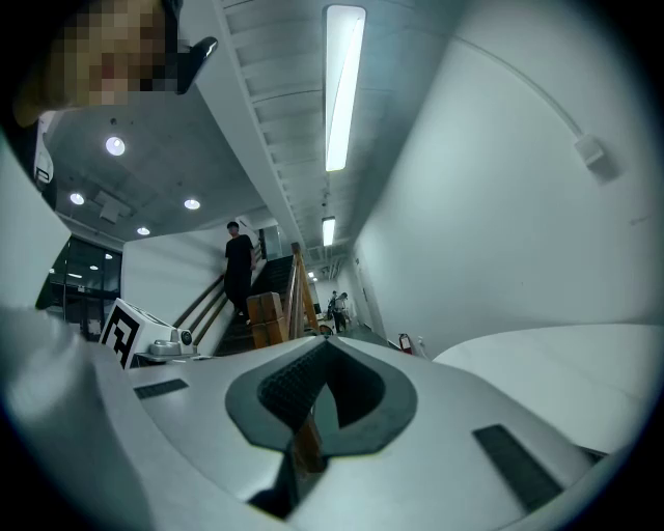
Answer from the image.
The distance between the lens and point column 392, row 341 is 2597 millimetres.
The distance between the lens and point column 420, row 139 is 874 millimetres.
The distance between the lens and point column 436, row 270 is 1169 millimetres.
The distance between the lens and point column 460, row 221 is 810 millimetres.
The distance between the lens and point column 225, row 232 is 3127 millimetres.
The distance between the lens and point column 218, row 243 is 2740 millimetres.
